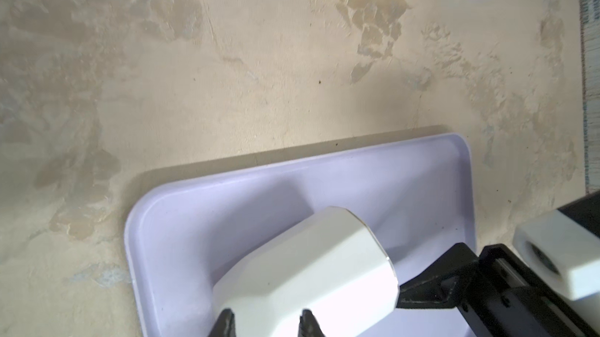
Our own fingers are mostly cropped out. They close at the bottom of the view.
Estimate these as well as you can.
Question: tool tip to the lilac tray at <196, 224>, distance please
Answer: My estimate: 4.4 in.

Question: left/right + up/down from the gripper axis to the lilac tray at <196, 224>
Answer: The gripper should go 2.3 in left and 0.9 in down.

